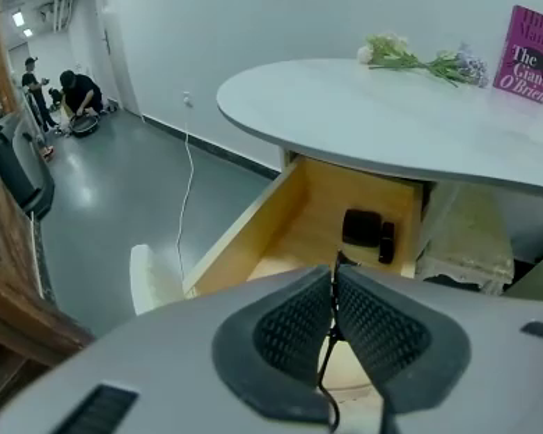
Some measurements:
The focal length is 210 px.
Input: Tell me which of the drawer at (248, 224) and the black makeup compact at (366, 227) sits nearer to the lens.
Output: The drawer sits closer.
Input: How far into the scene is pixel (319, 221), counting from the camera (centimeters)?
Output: Pixel (319, 221) sits about 38.9 cm away.
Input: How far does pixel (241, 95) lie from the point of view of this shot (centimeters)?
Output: It's 26.3 cm away.
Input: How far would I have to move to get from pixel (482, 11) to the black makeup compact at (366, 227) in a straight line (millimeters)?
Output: Around 668 mm.
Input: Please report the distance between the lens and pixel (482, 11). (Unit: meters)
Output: I'd estimate 0.188 m.
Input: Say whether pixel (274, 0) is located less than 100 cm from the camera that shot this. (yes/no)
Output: yes
